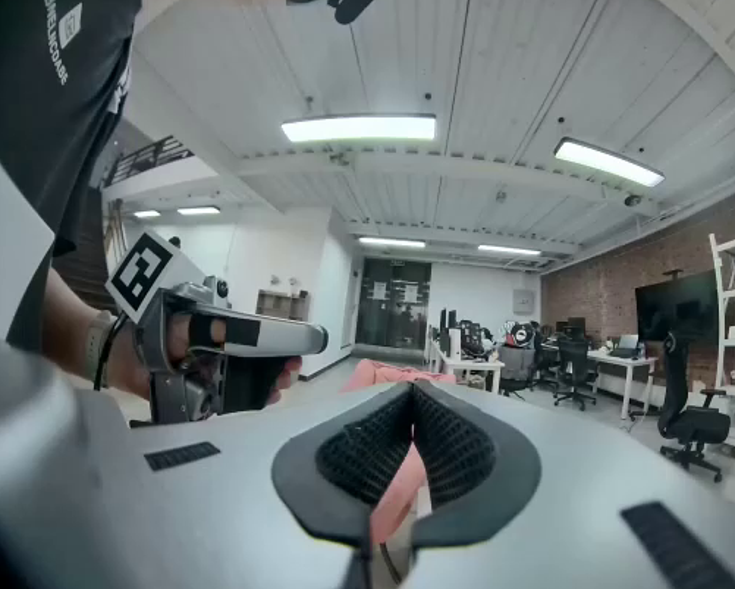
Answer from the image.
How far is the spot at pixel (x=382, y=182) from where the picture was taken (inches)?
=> 114.3 in
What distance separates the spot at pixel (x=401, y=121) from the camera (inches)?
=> 51.8 in
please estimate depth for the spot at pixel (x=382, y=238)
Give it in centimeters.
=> 401.2 cm
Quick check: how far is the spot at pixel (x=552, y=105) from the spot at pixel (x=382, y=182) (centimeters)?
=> 226.8 cm
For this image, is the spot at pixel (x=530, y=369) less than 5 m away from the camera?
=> Yes
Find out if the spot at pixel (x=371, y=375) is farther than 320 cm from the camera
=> No
